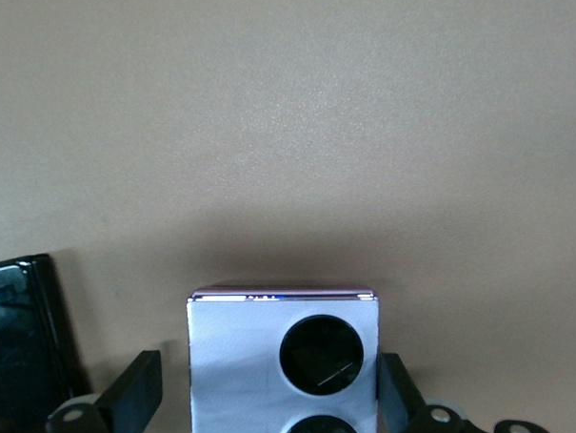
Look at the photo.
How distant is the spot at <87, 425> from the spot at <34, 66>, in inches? 5.4 inches.
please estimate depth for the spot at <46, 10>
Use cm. 15.0 centimeters.
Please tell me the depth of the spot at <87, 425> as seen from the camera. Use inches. 4.0 inches.
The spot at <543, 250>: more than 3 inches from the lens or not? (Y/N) Y.
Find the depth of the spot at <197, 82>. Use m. 0.151 meters.
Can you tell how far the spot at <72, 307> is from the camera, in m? 0.158 meters.
